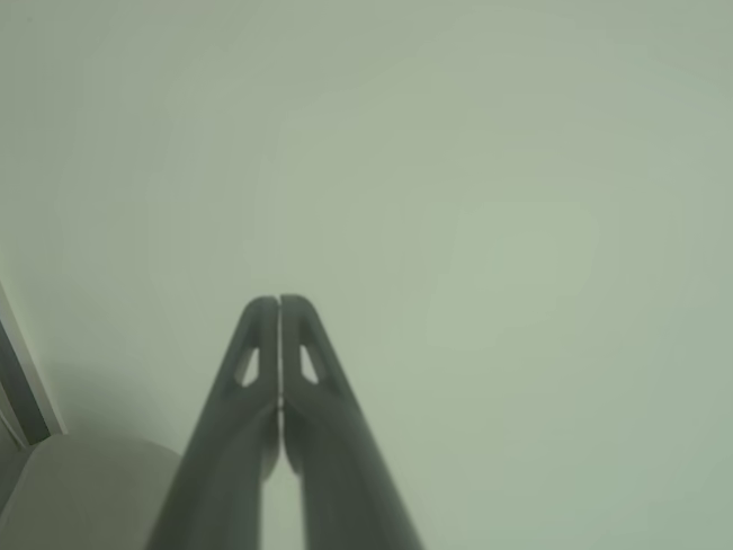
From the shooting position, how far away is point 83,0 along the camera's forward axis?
0.55 meters

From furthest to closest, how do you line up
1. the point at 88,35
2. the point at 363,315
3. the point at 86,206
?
the point at 363,315
the point at 86,206
the point at 88,35

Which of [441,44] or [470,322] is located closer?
[441,44]

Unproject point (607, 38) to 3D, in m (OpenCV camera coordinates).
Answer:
(0.254, -0.250, 0.610)

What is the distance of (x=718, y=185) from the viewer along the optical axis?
0.71m

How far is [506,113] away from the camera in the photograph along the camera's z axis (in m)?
0.65

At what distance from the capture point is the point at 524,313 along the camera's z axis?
0.80 meters

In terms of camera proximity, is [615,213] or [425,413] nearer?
[615,213]

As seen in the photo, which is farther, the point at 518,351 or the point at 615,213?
the point at 518,351

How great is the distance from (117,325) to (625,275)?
2.323 feet

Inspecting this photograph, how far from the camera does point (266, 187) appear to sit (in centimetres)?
67.4

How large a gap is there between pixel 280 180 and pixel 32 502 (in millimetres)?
511

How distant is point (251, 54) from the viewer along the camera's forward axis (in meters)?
0.59

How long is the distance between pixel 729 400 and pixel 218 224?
31.50 inches

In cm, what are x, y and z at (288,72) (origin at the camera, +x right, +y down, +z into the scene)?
(-8.5, -22.5, 60.4)

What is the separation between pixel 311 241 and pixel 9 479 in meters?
0.52

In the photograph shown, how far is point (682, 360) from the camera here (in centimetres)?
85.2

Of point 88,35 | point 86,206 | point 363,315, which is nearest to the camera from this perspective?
point 88,35

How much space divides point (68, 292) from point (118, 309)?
7.5 centimetres

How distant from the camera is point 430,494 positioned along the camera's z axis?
1002mm

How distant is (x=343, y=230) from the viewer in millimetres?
715

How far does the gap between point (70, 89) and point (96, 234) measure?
0.19 m

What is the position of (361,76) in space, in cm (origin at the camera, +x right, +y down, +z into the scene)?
(-0.4, -22.1, 61.3)
